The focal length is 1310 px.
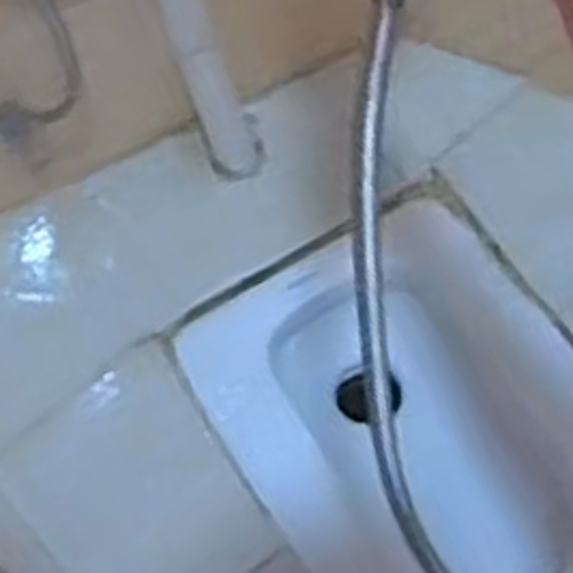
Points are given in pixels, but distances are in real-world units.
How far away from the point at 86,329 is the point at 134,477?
18.3cm

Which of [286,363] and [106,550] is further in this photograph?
[286,363]

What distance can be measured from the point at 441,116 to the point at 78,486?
608mm

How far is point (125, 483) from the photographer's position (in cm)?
146.1

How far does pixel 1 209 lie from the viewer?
5.157ft

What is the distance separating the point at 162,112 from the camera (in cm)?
154.1

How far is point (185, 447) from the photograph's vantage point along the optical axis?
4.780 ft

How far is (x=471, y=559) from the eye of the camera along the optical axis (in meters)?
1.383

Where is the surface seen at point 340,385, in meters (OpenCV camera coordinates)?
(0.066, 0.121, 1.606)

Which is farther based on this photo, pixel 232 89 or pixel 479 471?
pixel 232 89

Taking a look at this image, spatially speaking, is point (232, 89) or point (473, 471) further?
point (232, 89)

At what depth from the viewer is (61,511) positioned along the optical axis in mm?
1456

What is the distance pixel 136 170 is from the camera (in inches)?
62.11

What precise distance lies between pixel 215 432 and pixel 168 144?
350 mm

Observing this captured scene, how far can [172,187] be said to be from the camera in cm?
156.3

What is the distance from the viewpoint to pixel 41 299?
5.053 ft

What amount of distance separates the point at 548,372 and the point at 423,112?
1.154 ft

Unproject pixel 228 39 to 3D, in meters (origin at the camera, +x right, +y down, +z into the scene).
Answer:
(-0.065, -0.280, 1.526)

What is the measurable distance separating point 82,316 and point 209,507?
0.901 feet

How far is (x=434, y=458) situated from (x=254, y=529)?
20.9 cm

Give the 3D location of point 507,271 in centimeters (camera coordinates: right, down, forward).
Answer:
(26.0, -1.8, 154.0)
